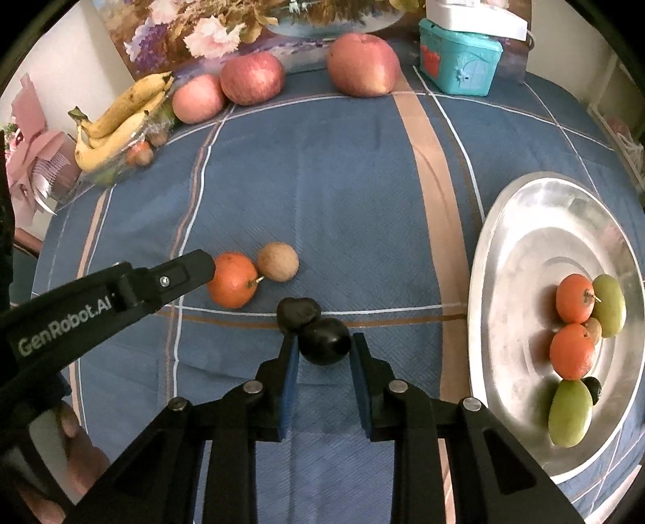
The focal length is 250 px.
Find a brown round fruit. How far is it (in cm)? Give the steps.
Pixel: (278, 263)
Endpoints: (256, 262), (298, 262)
Apparent span = 298 - 256 = 42 px
True span ≈ 2.6 cm
Depth = focal length × true span / apparent span = 250 × 2.6 / 42 = 15.5 cm
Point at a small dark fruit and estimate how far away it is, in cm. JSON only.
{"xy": [323, 341], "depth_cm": 11.3}
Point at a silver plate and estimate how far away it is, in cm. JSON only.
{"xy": [516, 293], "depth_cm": 12.8}
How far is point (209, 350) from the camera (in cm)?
15.4
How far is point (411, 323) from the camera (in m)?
0.136
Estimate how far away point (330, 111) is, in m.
0.195
